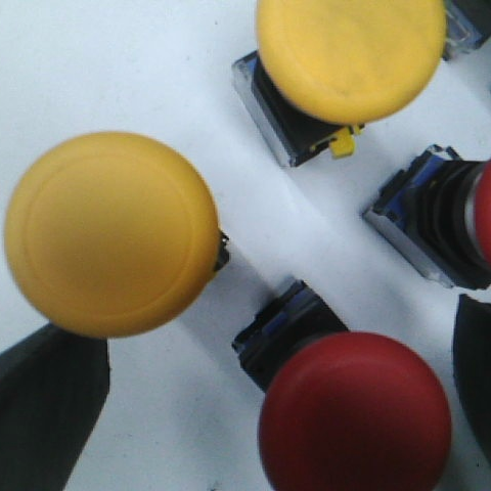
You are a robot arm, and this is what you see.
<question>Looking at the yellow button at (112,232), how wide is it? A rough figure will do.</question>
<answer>4 centimeters</answer>
